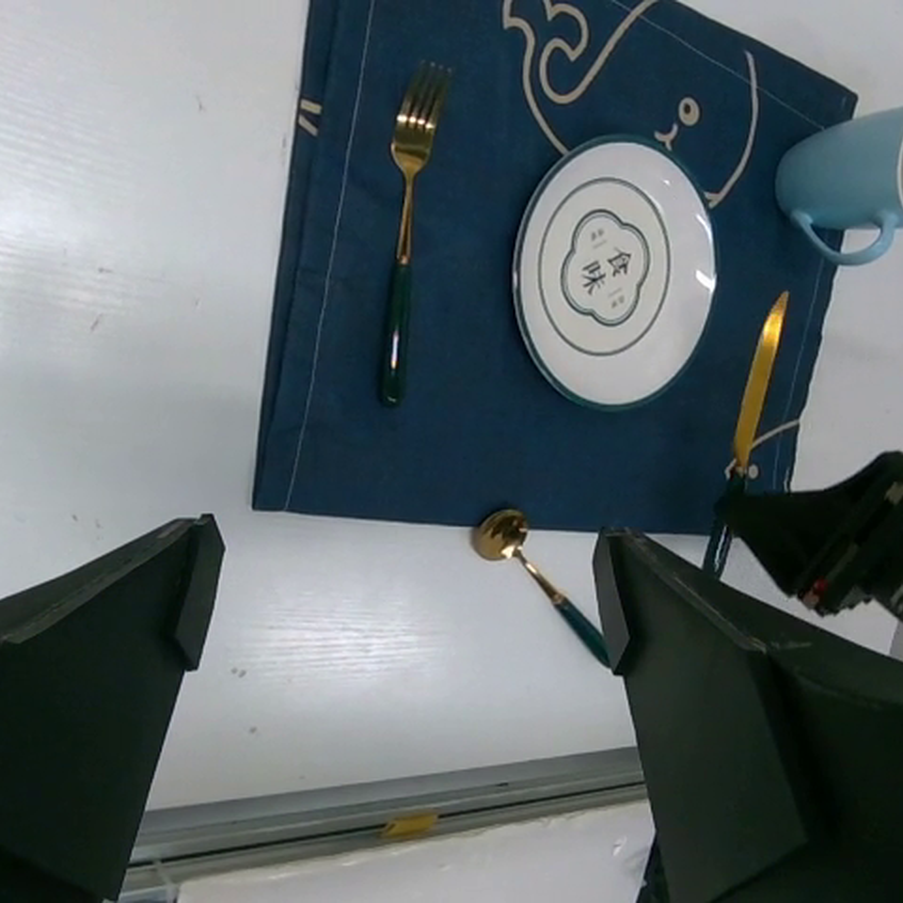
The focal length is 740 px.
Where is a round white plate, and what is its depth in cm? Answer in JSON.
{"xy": [614, 264], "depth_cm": 50.5}
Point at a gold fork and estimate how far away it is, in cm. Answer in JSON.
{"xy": [422, 104], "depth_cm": 41.9}
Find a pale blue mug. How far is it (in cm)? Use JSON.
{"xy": [887, 170], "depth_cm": 48.6}
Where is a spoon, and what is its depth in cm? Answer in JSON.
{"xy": [501, 535], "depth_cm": 49.3}
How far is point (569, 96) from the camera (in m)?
0.466
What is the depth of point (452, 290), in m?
0.451
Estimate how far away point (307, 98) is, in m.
0.390
